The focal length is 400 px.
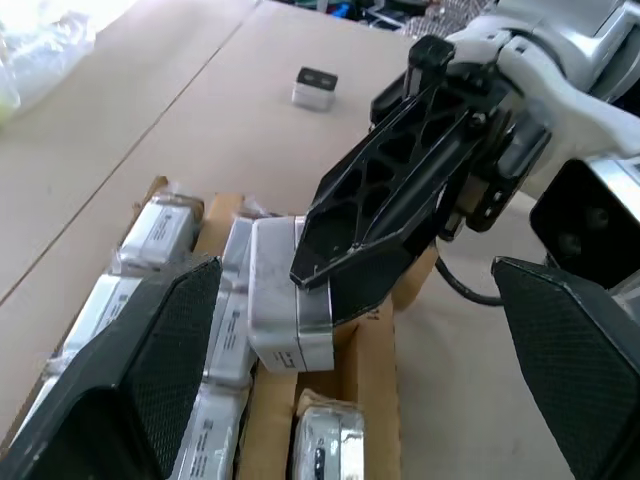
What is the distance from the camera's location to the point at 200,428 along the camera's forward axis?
0.445ft

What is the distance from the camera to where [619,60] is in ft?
0.493

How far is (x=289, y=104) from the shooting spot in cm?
37.6

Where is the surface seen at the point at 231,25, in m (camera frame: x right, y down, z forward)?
(-0.108, -0.266, 0.477)

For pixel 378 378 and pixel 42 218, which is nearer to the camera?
pixel 378 378

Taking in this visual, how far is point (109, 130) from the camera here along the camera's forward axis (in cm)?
30.6

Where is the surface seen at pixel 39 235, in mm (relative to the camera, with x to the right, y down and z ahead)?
(-167, -4, 233)

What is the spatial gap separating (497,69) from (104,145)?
27.6 centimetres

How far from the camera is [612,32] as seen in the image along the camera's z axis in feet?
0.468

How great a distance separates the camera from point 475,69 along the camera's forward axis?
0.129 m

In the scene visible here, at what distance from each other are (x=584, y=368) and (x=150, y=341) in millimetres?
73

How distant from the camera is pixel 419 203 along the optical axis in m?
0.105

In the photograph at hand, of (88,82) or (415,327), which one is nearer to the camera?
(415,327)

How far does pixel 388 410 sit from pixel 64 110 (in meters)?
0.325

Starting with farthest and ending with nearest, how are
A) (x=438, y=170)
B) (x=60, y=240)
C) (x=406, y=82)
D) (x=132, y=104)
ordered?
1. (x=132, y=104)
2. (x=60, y=240)
3. (x=406, y=82)
4. (x=438, y=170)

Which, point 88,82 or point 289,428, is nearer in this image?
point 289,428

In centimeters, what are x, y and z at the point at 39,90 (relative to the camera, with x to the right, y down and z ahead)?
(-21.9, -11.9, 30.4)

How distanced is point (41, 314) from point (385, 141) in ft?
0.657

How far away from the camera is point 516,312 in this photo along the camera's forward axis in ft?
0.298

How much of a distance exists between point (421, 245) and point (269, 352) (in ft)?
0.179

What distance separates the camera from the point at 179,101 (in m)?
0.350

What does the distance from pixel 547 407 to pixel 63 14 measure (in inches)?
16.33

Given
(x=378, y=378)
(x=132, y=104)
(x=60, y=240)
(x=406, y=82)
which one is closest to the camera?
(x=406, y=82)
